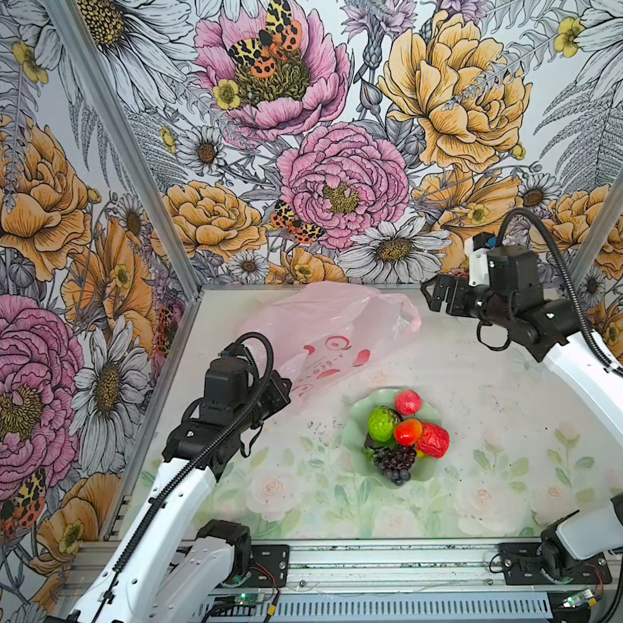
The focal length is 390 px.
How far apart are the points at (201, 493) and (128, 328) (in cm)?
60.3
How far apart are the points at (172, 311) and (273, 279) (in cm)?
31.4
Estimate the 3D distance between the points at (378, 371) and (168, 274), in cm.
67.4
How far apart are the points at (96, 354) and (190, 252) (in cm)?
45.7
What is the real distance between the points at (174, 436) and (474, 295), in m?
0.500
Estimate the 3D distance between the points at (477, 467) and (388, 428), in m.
0.239
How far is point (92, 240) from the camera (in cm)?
82.1
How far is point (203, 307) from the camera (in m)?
1.206
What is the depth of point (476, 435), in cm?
92.9
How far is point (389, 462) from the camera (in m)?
0.804
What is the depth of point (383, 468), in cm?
78.9
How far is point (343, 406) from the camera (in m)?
0.980
